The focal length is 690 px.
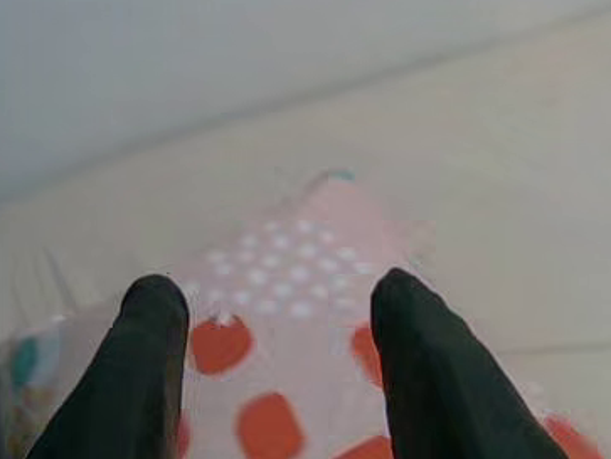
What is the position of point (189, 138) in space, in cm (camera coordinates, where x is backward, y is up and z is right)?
(-88.1, 11.9, -15.3)

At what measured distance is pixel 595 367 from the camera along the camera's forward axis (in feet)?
1.93

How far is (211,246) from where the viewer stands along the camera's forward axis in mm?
532

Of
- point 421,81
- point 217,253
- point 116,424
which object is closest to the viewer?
point 116,424

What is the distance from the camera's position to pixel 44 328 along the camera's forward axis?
1.764ft

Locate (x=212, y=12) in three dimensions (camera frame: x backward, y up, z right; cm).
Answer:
(-81.2, 26.4, -11.3)

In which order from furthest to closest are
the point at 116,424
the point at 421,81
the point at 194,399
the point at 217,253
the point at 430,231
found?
1. the point at 421,81
2. the point at 430,231
3. the point at 217,253
4. the point at 194,399
5. the point at 116,424

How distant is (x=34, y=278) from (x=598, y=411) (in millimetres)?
542

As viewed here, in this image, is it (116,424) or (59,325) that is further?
(59,325)

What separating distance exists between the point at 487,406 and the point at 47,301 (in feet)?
2.19

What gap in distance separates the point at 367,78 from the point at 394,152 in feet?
0.57

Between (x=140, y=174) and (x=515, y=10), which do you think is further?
(x=515, y=10)

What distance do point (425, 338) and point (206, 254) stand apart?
442mm

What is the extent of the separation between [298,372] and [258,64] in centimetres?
54.2

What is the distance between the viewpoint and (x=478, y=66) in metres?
0.98

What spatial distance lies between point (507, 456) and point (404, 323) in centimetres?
2.6

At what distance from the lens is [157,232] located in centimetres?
75.9

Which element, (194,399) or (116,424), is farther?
(194,399)

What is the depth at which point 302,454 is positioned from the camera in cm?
37.8

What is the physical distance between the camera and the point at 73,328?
50.9 centimetres

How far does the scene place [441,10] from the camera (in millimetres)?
962

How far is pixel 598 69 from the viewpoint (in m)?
0.95

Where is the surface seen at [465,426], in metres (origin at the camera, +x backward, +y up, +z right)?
(-0.075, -0.020, 0.016)
